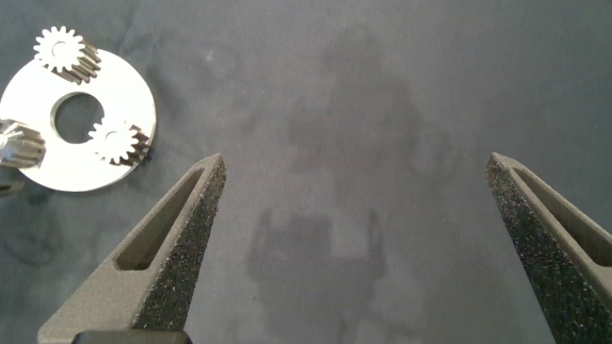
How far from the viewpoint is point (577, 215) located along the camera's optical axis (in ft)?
0.284

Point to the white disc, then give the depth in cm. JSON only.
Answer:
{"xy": [42, 172], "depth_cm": 32.8}

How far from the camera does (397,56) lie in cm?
35.3

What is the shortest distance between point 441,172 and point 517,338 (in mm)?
178

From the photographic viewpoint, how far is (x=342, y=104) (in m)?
0.346

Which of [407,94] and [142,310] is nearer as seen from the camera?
[142,310]

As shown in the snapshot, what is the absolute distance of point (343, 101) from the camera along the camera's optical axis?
346 millimetres

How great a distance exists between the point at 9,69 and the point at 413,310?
17.66 inches

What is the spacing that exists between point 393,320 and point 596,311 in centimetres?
27.8

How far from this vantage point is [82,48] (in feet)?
1.040

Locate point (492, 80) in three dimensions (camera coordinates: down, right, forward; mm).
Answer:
(-95, 194, 351)

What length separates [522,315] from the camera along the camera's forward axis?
0.323 meters

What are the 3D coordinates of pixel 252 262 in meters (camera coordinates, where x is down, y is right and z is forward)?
(0.085, -0.050, 0.326)

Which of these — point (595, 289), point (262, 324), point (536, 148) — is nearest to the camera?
point (595, 289)

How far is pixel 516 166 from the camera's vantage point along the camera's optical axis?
10.7 cm

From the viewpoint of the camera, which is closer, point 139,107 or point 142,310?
point 142,310

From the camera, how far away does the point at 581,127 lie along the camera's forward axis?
347mm

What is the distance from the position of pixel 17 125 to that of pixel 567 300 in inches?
15.93
